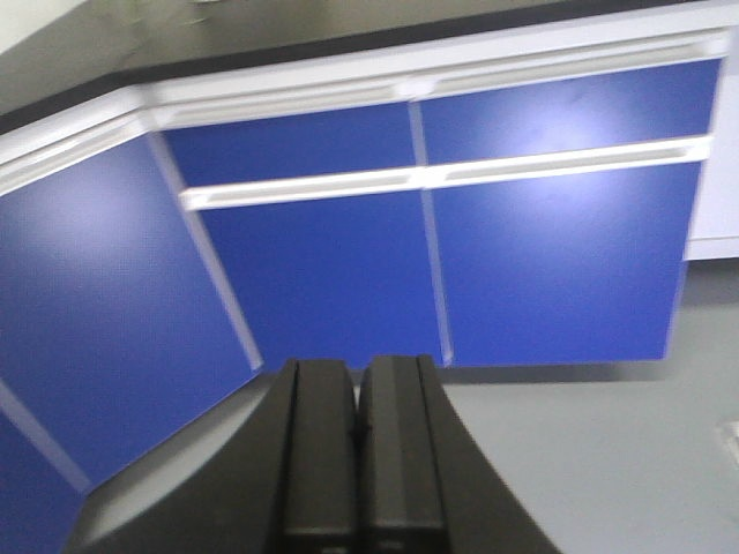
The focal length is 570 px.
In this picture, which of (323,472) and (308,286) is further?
(308,286)

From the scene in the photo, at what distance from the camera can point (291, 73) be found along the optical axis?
753 millimetres

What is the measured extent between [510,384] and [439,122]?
0.62 meters

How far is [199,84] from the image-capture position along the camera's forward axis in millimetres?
775

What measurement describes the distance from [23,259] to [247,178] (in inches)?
12.83

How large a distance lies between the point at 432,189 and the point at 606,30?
1.009 ft

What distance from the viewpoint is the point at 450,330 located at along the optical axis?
1049 millimetres

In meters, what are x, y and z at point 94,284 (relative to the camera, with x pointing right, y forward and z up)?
(-0.395, 0.852, -0.047)

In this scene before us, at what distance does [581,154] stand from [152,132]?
2.016ft

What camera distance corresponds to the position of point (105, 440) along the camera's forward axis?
96.1 centimetres

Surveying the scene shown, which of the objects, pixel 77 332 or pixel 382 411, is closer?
pixel 382 411

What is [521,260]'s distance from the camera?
93.1 centimetres

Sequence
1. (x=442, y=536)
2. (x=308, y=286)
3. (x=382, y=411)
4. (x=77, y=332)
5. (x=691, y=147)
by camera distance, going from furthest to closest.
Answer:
(x=308, y=286) → (x=77, y=332) → (x=691, y=147) → (x=382, y=411) → (x=442, y=536)

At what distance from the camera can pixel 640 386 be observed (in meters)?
1.11

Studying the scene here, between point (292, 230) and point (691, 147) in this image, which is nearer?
point (691, 147)

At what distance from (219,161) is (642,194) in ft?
2.06

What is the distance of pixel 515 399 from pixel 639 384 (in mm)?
236

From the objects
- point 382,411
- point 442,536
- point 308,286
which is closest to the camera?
point 442,536

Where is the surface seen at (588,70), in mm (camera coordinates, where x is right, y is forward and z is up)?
(293, 730, 232)

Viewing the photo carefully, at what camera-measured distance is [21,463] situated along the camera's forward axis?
2.781 ft

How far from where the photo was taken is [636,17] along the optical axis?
66.3 cm

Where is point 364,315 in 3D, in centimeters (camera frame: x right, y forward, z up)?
(1.1, 104.0, -11.6)

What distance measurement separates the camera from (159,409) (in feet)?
3.32
